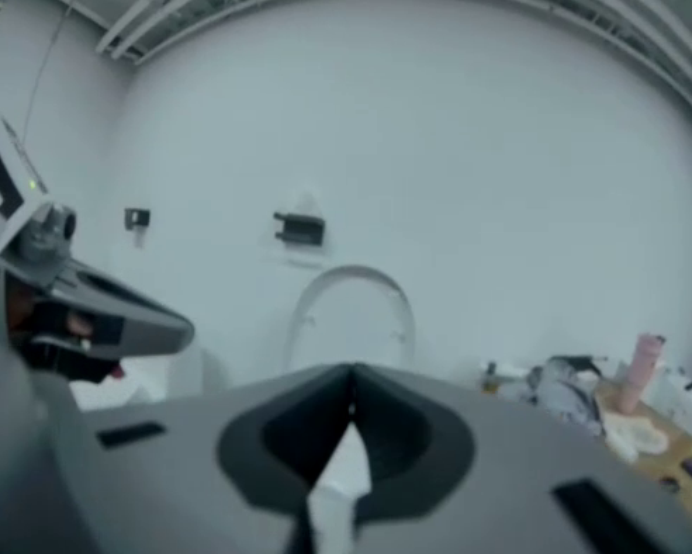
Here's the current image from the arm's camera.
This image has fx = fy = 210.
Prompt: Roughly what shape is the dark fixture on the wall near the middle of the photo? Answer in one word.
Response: Rectangular

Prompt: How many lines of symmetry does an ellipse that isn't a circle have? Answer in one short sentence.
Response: It has two lines of symmetry.

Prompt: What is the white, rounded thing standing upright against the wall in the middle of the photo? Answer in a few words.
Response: A raised toilet seat or lid

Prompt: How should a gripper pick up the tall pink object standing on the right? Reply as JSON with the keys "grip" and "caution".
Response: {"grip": "close gently around the middle of its side", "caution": "keep it upright and avoid knocking the things around it"}

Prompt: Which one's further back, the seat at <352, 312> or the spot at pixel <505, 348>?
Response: Probably the spot at pixel <505, 348>.

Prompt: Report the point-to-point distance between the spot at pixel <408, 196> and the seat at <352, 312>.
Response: Straight line: 44.8 cm.

